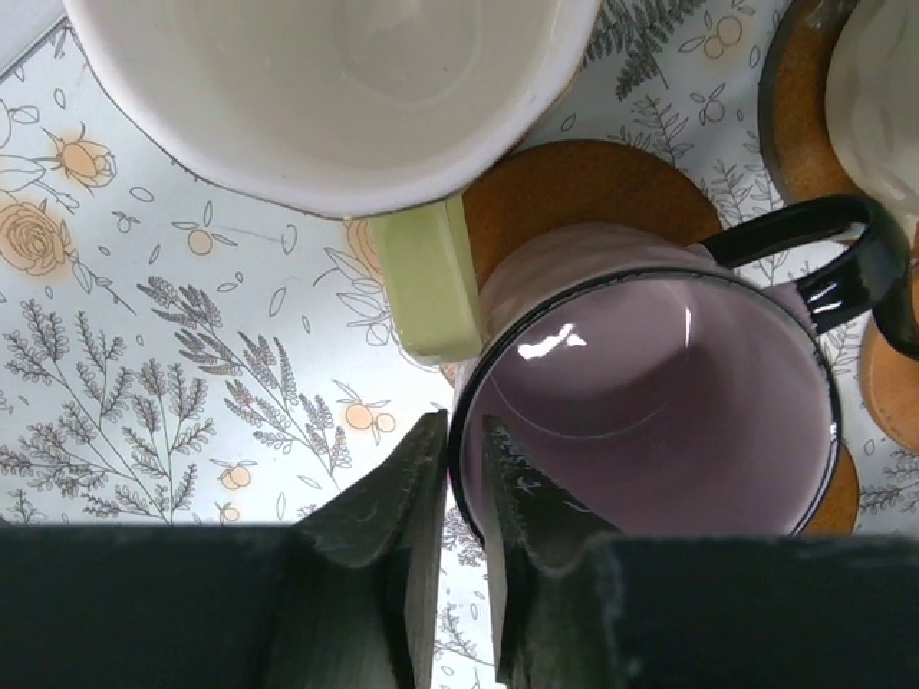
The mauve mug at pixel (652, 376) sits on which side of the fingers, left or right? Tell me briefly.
Should be right.
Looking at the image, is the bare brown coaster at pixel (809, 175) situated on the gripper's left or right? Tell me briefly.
Going by the photo, right.
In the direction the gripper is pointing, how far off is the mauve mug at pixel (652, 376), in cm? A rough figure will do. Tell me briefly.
About 3 cm along the axis.
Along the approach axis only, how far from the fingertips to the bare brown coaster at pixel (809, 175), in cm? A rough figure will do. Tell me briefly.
Still 9 cm.
